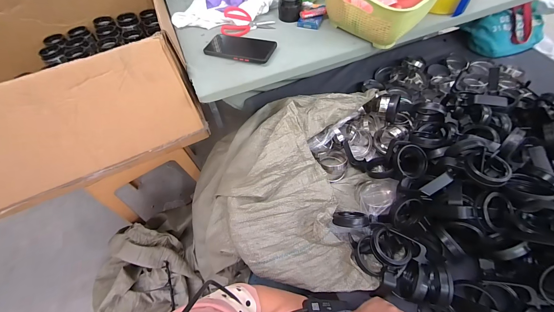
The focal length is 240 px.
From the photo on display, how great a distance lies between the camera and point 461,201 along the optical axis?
425mm

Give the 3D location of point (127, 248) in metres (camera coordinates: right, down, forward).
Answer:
(-0.484, 0.300, 0.778)

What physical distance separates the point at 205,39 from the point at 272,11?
0.203 metres

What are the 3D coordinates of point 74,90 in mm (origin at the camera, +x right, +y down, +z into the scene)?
(-374, -121, 443)

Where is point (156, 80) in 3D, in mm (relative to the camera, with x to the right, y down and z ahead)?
(-246, -153, 492)

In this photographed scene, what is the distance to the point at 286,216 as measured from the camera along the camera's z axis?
0.521 metres

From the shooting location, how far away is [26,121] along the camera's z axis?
1.398 feet

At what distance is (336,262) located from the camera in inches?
18.85

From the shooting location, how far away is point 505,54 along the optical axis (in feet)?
2.414

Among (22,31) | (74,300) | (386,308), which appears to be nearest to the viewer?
(386,308)

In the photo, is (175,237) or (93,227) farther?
(93,227)

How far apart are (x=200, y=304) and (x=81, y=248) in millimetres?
1045

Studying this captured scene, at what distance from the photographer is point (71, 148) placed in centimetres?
48.3

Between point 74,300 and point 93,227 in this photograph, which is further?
point 93,227

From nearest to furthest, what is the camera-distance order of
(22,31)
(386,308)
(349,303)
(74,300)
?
(386,308), (349,303), (22,31), (74,300)

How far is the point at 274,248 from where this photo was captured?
0.496 m

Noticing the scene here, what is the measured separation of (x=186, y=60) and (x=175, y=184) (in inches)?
28.95

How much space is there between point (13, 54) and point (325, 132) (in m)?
0.945

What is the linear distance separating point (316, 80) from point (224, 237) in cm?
56.2

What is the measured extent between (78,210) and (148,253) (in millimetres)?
572

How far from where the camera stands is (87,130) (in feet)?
1.598

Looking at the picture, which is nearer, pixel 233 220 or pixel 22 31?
pixel 233 220

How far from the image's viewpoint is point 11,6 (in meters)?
0.630
